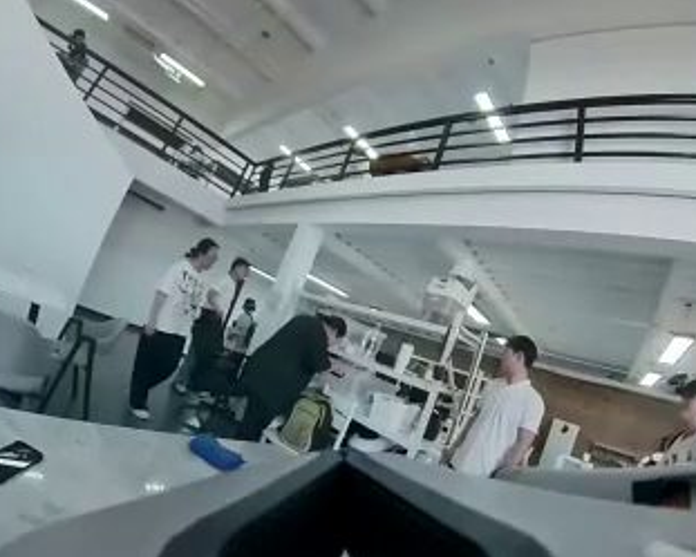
depth from camera for point (466, 229)
Answer:
Roughly 8.0 feet from the viewpoint.
Give the depth of point (191, 452) relative to the camera.
Answer:
Close to 2.9 feet.
Tell me how far into the scene point (303, 70) sits, measured from the camera.
Answer:
Approximately 18.0 feet.
I need to know: is point (482, 83) over 30 feet from the camera?
Answer:
No.
Depth of point (518, 121) from the viewer?
Answer:
About 8.7 feet from the camera.
